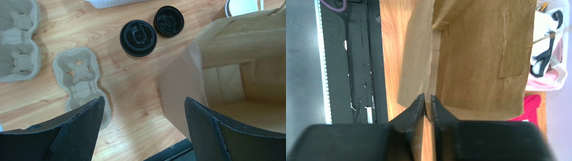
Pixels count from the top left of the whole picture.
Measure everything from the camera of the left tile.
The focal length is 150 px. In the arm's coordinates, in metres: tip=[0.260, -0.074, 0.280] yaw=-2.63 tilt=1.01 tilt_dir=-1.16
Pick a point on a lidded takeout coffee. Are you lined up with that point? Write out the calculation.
Lidded takeout coffee: at (138, 37)
Where the gripper would land if lowered vertically: (130, 100)
Offset right in the image ≈ 0.009 m
Offset up in the image ≈ 0.142 m
Image right, in the arm's axes = (cos(yaw), sin(yaw)) = (cos(-2.63), sin(-2.63)) = (-0.872, -0.490)
Image up, in the arm's axes = (-sin(yaw), cos(yaw)) = (0.490, -0.872)
Move = offset right × image right + offset up × image up = 0.009 × (-0.872, -0.490) + 0.142 × (0.490, -0.872) = (0.062, -0.128) m
Target = tip + move = (0.260, -0.074) + (0.062, -0.128) = (0.322, -0.202) m
Distance to move = √(0.062² + (-0.128)²) = 0.142 m
Lined up (within 0.02 m)? 0.142 ≥ 0.02, so no
